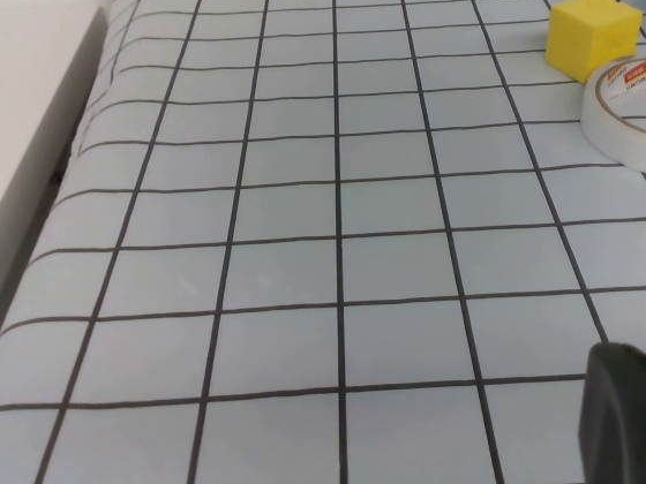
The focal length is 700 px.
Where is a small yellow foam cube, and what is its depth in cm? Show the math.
Position in the image: (593, 28)
Edges: (549, 29), (634, 46)
Size in the image = sqrt((634 - 549)^2 + (46 - 29)^2) = 87 px
Real size: about 5.0 cm
Distance = focal length * real size / size in the image = 700 * 5.0 / 87 = 40.2 cm
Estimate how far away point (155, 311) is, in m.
0.291
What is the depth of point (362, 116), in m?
0.404
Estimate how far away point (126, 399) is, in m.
0.258
